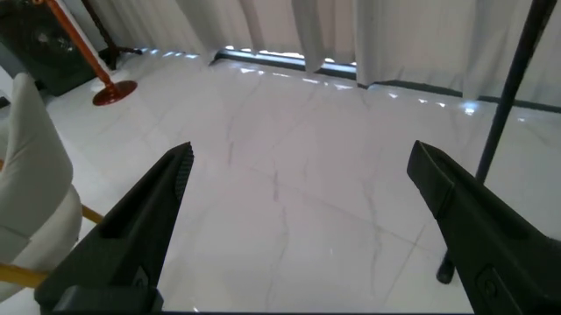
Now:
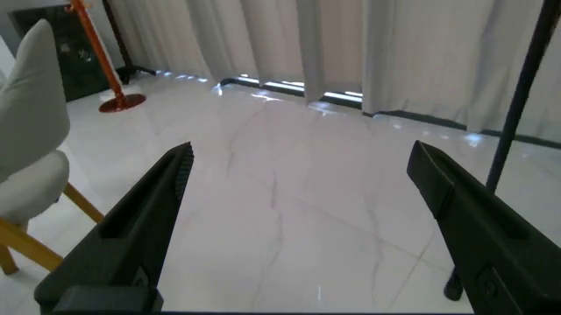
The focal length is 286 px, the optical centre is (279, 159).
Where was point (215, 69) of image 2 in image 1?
[206, 43]
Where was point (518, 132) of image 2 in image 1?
[516, 99]
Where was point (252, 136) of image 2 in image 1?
[249, 122]
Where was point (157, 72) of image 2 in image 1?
[142, 50]
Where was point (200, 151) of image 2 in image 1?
[199, 146]
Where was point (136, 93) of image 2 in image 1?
[126, 79]
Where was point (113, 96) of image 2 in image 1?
[104, 86]
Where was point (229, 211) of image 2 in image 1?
[235, 208]
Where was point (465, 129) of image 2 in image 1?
[460, 96]
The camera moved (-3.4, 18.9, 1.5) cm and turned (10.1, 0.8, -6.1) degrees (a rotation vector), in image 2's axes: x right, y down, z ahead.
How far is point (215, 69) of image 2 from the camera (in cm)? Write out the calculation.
Same point in image 1: (206, 43)
Lens distortion: small
With the camera's turn undone = (206, 43) rotated by (-10.1, -0.8, 6.1) degrees = (215, 91)
Parallax in y = 91 - 69 = 22 px
Pixels from centre = 91 - 159 = -68 px
Depth = (focal length × move down - pixels from centre × move ahead) / parallax = (286 × 18.9 - (-68) × 1.5) / 22 = (5405.4 - (-102)) / 22 = 5507.4 / 22 = 250.3 cm
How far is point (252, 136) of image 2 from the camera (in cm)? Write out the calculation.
Same point in image 1: (249, 122)
Lens distortion: small
With the camera's turn undone = (249, 122) rotated by (-10.1, -0.8, 6.1) degrees = (247, 169)
Parallax in y = 169 - 136 = 33 px
Pixels from centre = 169 - 159 = 10 px
Depth = (focal length × move down - pixels from centre × move ahead) / parallax = (286 × 18.9 - 10 × 1.5) / 33 = (5405.4 - 15) / 33 = 5390.4 / 33 = 163.3 cm
